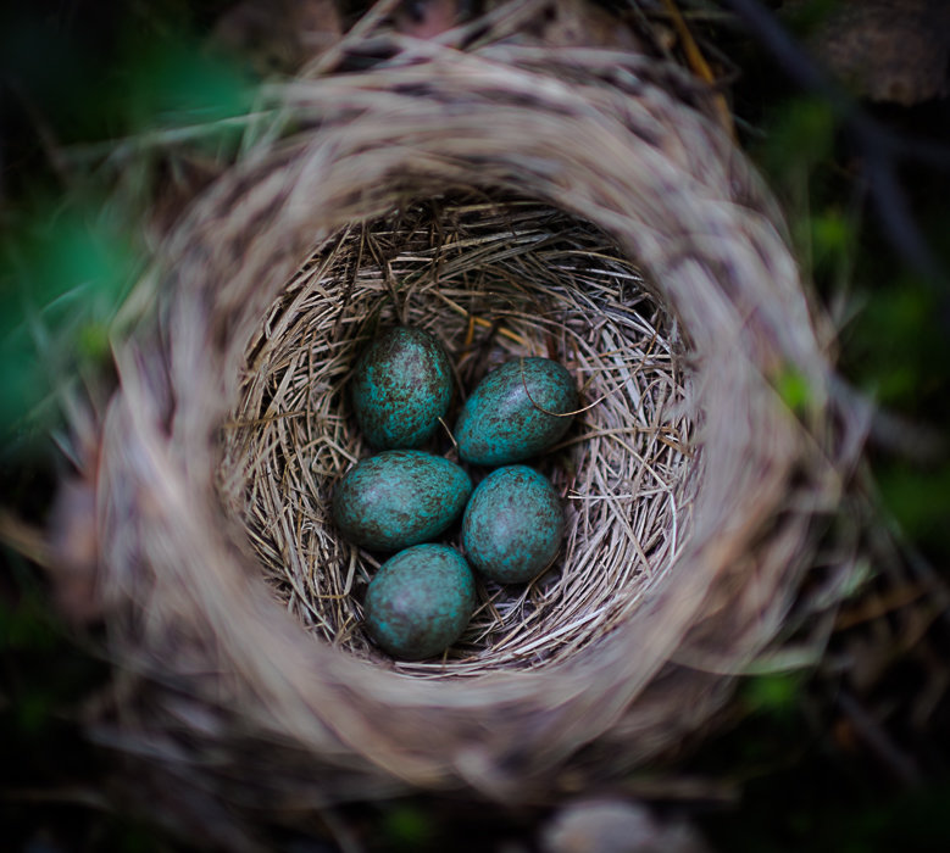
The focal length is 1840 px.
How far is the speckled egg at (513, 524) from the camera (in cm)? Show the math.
Edge pixels: (514, 464), (514, 584)
Physical size ~ 2.2 cm
Apparent size = 584 - 464 = 120 px
Distance from the camera = focal length * physical size / apparent size = 1840 * 2.2 / 120 = 33.7 cm
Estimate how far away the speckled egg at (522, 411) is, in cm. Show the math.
Edge pixels: (460, 414), (574, 414)
Physical size ~ 2.2 cm
Apparent size = 574 - 460 = 114 px
Distance from the camera = focal length * physical size / apparent size = 1840 * 2.2 / 114 = 35.5 cm
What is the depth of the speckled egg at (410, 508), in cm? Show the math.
Edge pixels: (332, 500), (468, 499)
Physical size ~ 2.5 cm
Apparent size = sqrt((468 - 332)**2 + (500 - 499)**2) = 136 px
Distance from the camera = focal length * physical size / apparent size = 1840 * 2.5 / 136 = 33.8 cm
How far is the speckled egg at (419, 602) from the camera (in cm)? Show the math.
Edge pixels: (419, 544), (419, 661)
Physical size ~ 2.1 cm
Apparent size = 661 - 544 = 117 px
Distance from the camera = focal length * physical size / apparent size = 1840 * 2.1 / 117 = 33.0 cm
